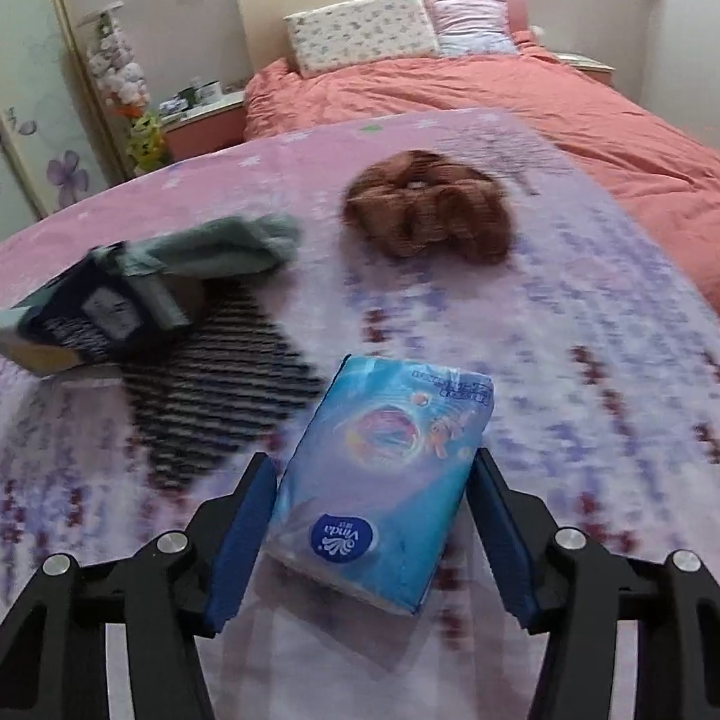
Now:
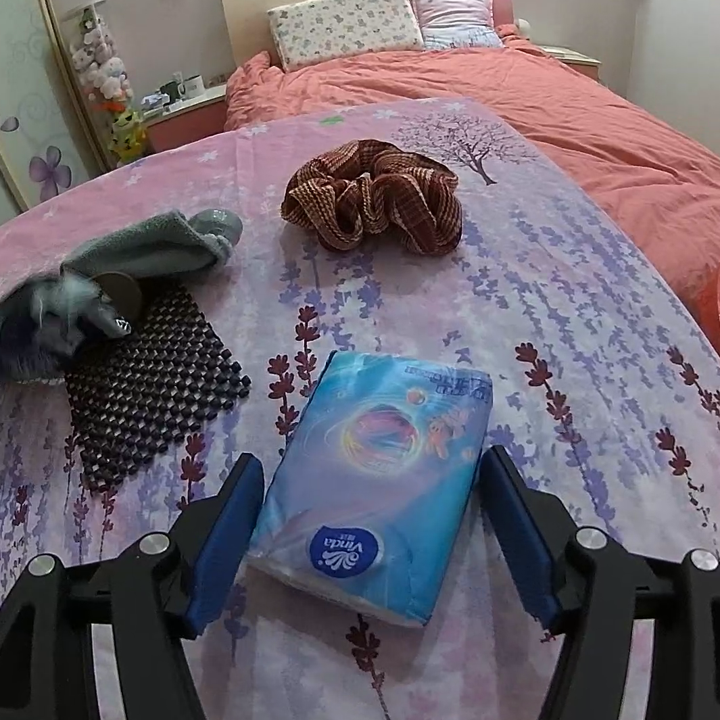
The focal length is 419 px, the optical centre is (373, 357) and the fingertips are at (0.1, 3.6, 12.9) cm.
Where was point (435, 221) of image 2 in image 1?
[492, 231]
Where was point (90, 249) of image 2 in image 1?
[152, 249]
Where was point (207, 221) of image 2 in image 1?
[268, 225]
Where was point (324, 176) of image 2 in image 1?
[384, 185]
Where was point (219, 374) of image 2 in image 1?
[292, 374]
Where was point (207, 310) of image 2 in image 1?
[274, 312]
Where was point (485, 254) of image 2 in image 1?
[537, 263]
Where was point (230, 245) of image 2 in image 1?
[293, 249]
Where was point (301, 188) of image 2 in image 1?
[363, 196]
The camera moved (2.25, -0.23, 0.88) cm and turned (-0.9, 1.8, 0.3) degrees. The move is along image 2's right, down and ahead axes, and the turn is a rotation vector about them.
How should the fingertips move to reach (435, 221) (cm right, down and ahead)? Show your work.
Match in image 1: (492, 231)
Lens distortion: too large to triangulate
Estimated depth ≈ 17.1 cm
Right of the camera ≈ 2.6 cm
Down from the camera ≈ -5.8 cm
Offset = (right, down, depth) - fingertips = (2.6, -5.8, 17.1) - (0.1, 3.6, 12.9) = (2.5, -9.4, 4.2) cm
If I closed now, would that point be between the fingertips? no
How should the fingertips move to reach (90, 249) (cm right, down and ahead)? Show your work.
Match in image 1: (152, 249)
Lens distortion: too large to triangulate
Estimated depth ≈ 15.9 cm
Right of the camera ≈ -13.3 cm
Down from the camera ≈ -5.1 cm
Offset = (right, down, depth) - fingertips = (-13.3, -5.1, 15.9) - (0.1, 3.6, 12.9) = (-13.4, -8.7, 3.0) cm
If I closed now, would that point be between the fingertips? no
